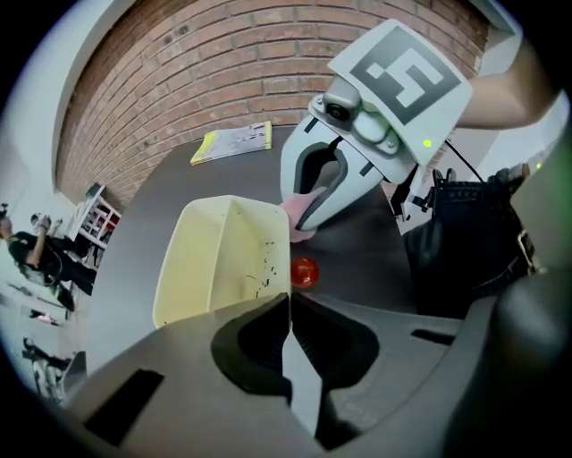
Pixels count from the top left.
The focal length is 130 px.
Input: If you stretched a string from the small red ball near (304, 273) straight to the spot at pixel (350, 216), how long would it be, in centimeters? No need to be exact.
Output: 14 cm
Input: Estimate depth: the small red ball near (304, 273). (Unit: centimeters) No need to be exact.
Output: 13 cm
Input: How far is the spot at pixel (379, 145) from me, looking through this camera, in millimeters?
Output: 81 mm
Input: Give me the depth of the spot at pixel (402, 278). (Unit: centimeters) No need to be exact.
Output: 16 cm
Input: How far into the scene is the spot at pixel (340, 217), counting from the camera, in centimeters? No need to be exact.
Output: 22 cm
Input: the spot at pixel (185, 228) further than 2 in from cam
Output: yep
